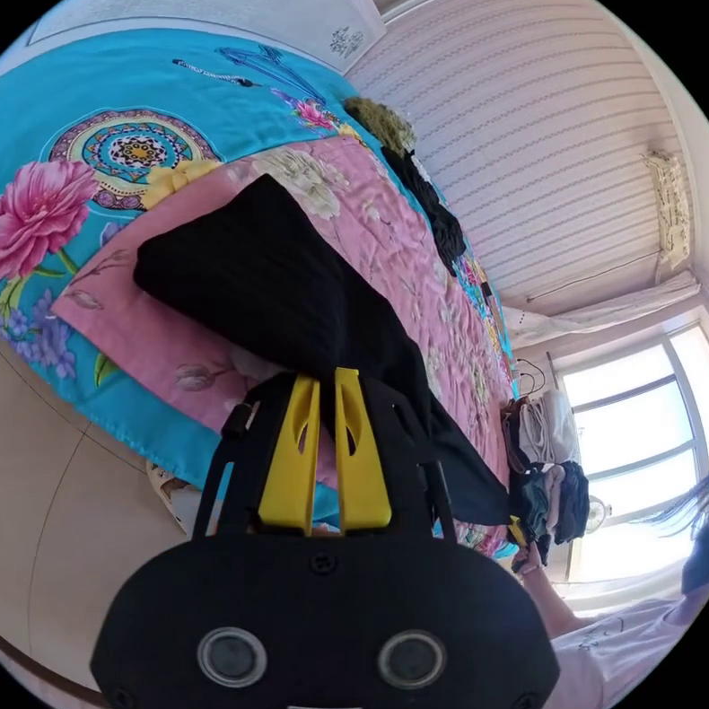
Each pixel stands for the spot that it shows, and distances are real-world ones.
Input: Please compute the straight-line distance between the spot at 300,195 and the spot at 190,184.
Output: 176mm
Input: Estimate how far from the lens the spot at 175,199 is.
Output: 191mm
Input: What's the z-distance of the spot at 300,195 from the camera?
Output: 343mm
Input: Tell me how far into the scene the spot at 138,434 sits, measured from the camera.
Output: 177mm
Input: From where this photo was taken, how far away is the spot at 520,291?
Output: 2309mm
Input: Determine whether the spot at 188,417 or the spot at 502,388 is closer to the camera.
Output: the spot at 188,417
